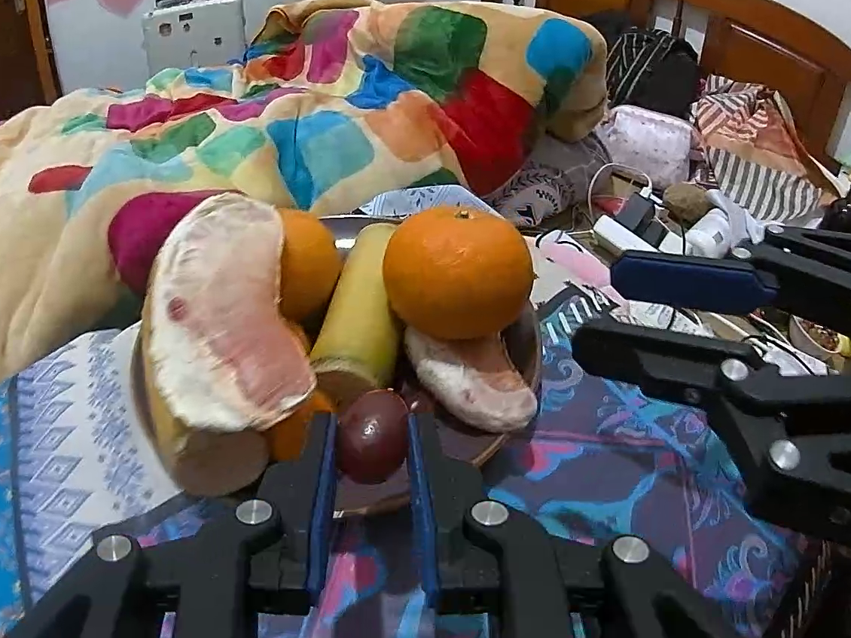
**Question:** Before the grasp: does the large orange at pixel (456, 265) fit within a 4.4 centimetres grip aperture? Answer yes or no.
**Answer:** no

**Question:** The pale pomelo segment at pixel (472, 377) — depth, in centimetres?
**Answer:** 17 centimetres

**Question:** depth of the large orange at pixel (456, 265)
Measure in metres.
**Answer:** 0.17 metres

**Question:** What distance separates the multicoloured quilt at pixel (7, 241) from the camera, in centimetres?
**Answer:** 36 centimetres

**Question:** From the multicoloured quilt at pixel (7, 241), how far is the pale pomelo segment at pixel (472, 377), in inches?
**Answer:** 18 inches

